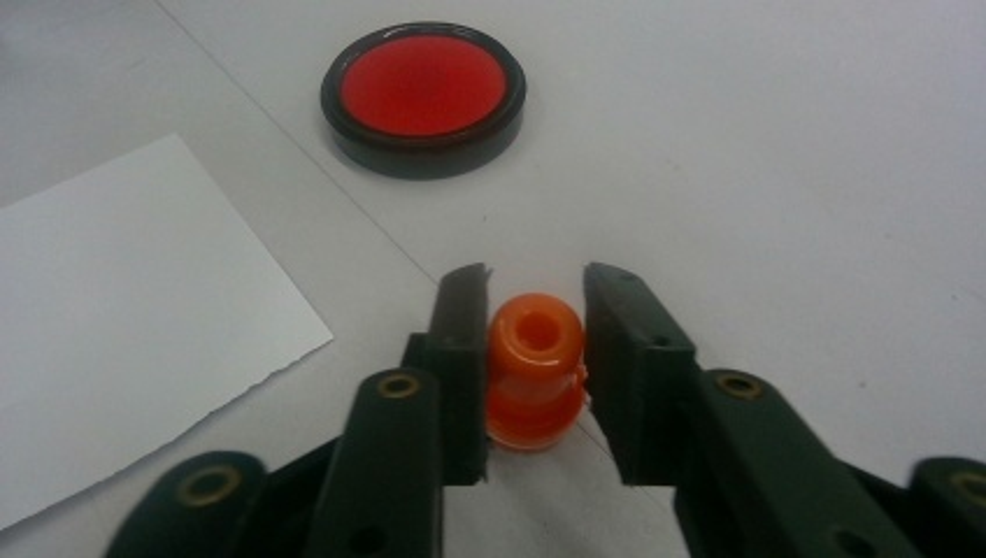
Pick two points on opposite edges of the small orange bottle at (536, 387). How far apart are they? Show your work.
Physical span ≈ 2.9 cm
Opposite edges: (536, 294), (536, 449)
Span in the image = 449 - 294 = 155 px
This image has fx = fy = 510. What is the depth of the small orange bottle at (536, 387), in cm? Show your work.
Distance = focal length × physical span / span in the image = 510 × 2.9 / 155 = 9.5 cm
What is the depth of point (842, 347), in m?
0.132
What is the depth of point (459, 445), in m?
0.073
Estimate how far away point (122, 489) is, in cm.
11.1
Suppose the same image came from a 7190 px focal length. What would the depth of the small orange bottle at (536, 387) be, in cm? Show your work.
Distance = focal length × physical span / span in the image = 7190 × 2.9 / 155 = 134.5 cm
